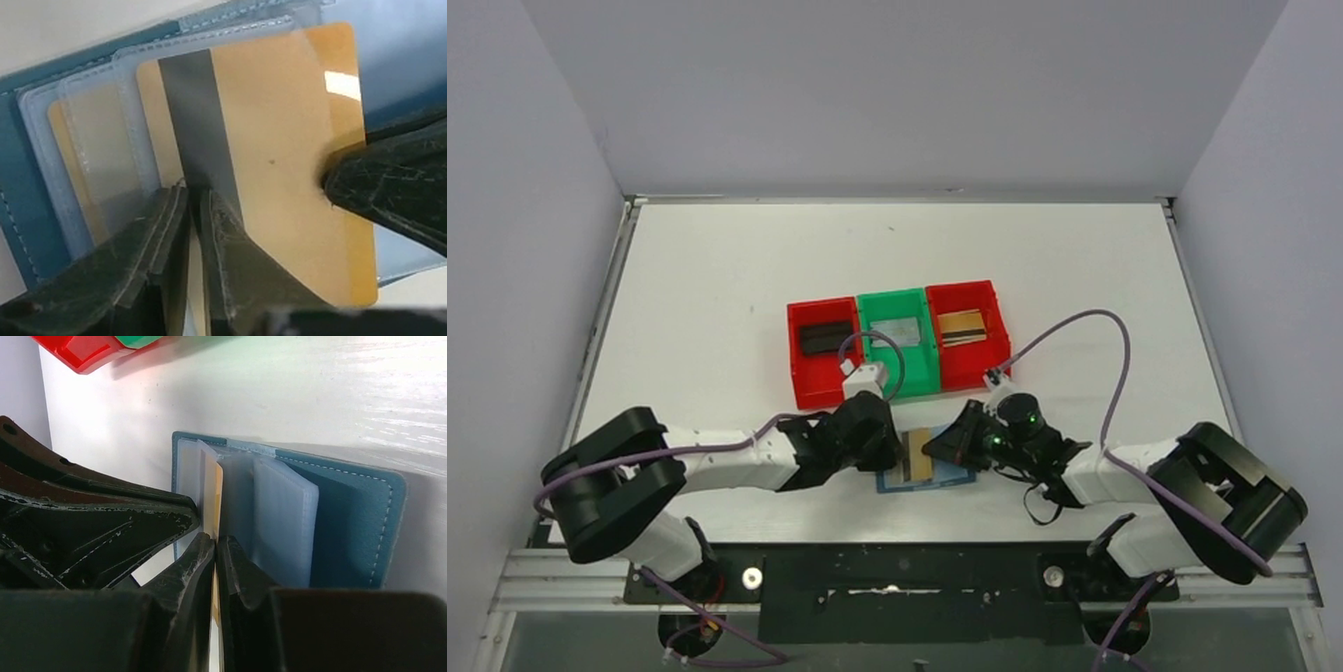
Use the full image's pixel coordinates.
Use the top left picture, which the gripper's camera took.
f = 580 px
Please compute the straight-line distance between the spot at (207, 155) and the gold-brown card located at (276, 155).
~18 mm
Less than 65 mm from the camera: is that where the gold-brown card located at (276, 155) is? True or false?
false
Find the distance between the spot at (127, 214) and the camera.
~149 mm
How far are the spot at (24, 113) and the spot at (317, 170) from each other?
~75 mm
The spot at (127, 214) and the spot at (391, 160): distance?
~66 mm
